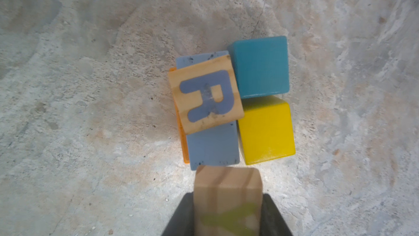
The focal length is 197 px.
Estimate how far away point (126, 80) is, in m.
0.131
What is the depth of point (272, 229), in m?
0.069
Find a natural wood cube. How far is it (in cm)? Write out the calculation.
Position in the image: (225, 182)
Opposite edges: (193, 206), (260, 209)
Span in pixels = √((260 − 193)² + (209 − 206)²) = 67 px
Actual span ≈ 2.8 cm
Depth = focal length × actual span ÷ span in pixels = 197 × 2.8 ÷ 67 = 8.2 cm
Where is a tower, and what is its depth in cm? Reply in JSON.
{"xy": [210, 115], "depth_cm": 9.3}
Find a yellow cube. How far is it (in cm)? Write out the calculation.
Position in the image: (266, 128)
Opposite edges: (240, 133), (292, 126)
Span in pixels = √((292 − 240)² + (133 − 126)²) = 52 px
Actual span ≈ 3.0 cm
Depth = focal length × actual span ÷ span in pixels = 197 × 3.0 ÷ 52 = 11.4 cm
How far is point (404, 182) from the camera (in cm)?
15.8
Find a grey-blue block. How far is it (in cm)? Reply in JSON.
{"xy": [216, 155], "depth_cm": 11.1}
